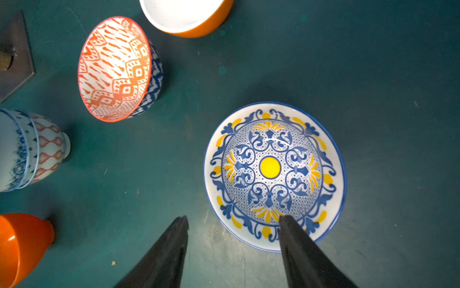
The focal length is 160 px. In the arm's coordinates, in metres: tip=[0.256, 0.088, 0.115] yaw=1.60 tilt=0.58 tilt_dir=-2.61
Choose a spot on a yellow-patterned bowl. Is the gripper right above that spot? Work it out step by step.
Yellow-patterned bowl: at (269, 166)
Going straight down, the gripper lands at: (258, 189)
Offset right in the image: about 0.012 m
Offset up in the image: about 0.025 m
Image right, in the arm's axes = (cos(yaw), sin(yaw)) = (cos(1.60), sin(1.60)) = (-0.029, 1.000)
Image up, in the arm's axes = (-sin(yaw), cos(yaw)) = (-1.000, -0.029)
Move = offset right * image right + offset up * image up = 0.012 * (-0.029, 1.000) + 0.025 * (-1.000, -0.029) = (-0.025, 0.011) m
Target = tip + move = (0.256, 0.088) + (-0.025, 0.011) = (0.231, 0.099) m
Distance to move = sqrt((-0.025)^2 + 0.011^2) = 0.027 m
Lined up (within 0.02 m)? 0.027 >= 0.02, so no
